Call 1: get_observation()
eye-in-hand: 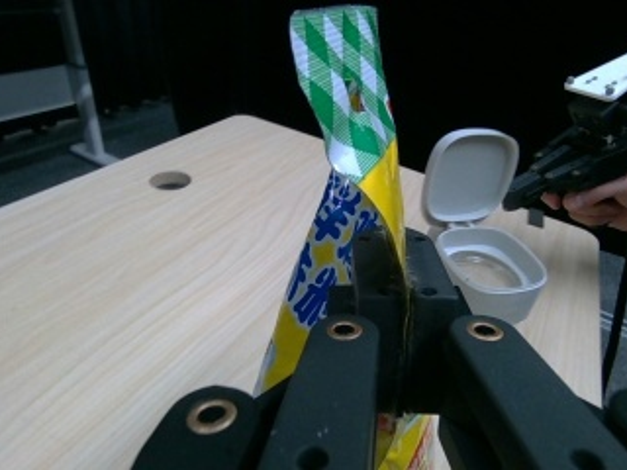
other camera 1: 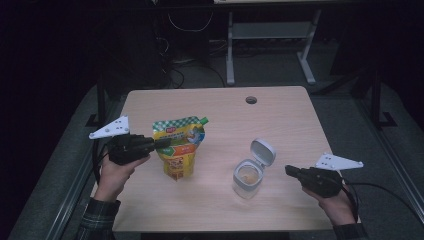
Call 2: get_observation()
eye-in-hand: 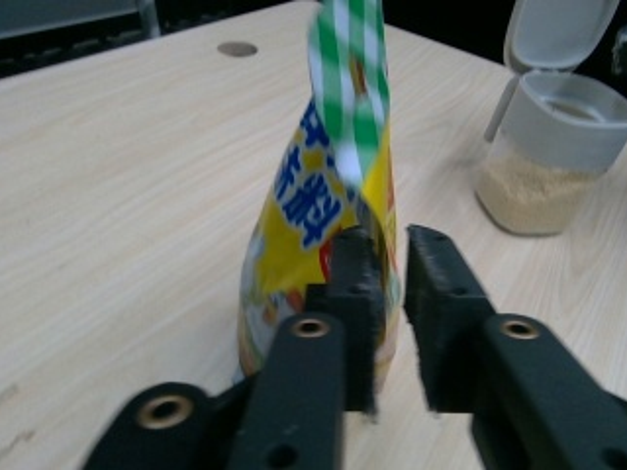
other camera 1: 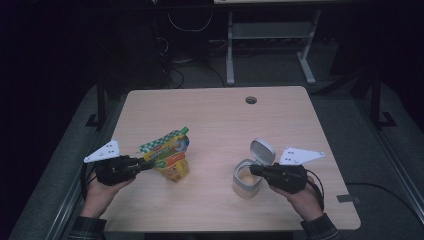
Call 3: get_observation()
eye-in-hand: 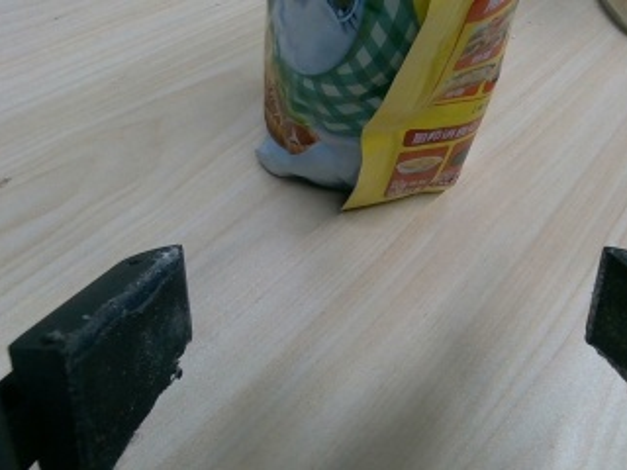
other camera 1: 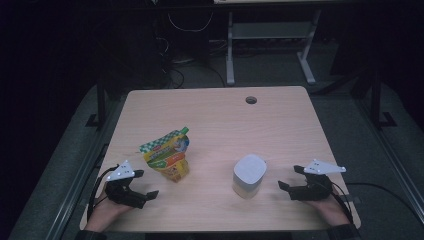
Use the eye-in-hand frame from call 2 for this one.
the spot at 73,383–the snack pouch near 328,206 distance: 17.6 cm.
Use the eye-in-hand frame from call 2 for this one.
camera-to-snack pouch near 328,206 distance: 13.7 cm.
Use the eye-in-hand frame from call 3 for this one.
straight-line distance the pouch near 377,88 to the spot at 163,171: 9.9 cm.
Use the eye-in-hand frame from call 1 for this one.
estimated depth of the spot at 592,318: 41.5 cm.
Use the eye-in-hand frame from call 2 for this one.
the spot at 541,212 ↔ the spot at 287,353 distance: 30.5 cm.
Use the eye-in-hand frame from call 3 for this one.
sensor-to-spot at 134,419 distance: 7.4 cm.
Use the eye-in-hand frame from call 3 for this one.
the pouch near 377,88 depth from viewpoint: 10.4 cm.
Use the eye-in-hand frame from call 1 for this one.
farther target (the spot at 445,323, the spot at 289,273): The spot at 289,273.
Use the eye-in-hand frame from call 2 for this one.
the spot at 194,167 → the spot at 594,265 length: 32.8 cm.
